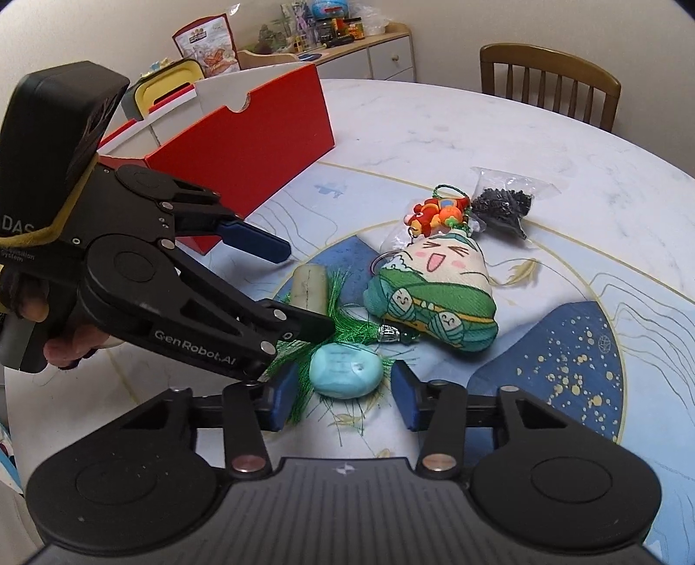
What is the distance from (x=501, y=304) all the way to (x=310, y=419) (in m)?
0.14

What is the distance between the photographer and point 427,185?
28.1 centimetres

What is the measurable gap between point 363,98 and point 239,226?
38.8 centimetres

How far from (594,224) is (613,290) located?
0.07m

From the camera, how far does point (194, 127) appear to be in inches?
8.56

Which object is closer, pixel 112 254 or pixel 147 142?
pixel 112 254

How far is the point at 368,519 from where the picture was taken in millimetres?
43

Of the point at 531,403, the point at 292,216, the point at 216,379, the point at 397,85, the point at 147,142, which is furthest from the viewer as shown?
the point at 397,85

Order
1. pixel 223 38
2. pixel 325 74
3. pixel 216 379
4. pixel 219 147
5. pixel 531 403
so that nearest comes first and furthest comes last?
pixel 531 403 → pixel 216 379 → pixel 219 147 → pixel 223 38 → pixel 325 74

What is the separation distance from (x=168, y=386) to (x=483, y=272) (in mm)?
213

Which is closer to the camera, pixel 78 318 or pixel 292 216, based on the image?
pixel 78 318

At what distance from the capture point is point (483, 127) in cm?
34.3

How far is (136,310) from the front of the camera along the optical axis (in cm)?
9.4

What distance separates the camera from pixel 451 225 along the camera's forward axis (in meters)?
0.19

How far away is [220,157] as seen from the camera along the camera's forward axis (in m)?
0.25

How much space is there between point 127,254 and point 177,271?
0.03 m

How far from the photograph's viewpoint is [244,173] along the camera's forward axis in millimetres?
279

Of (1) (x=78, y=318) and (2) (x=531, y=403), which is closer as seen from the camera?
(2) (x=531, y=403)

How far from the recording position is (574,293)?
0.601ft

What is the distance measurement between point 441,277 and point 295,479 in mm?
131

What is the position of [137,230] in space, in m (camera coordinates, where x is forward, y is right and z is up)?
(0.123, -0.092, 0.027)

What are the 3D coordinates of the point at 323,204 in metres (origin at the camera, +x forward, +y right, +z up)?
(0.289, -0.018, 0.078)

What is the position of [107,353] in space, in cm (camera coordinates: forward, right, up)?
(22.4, -20.5, -5.5)
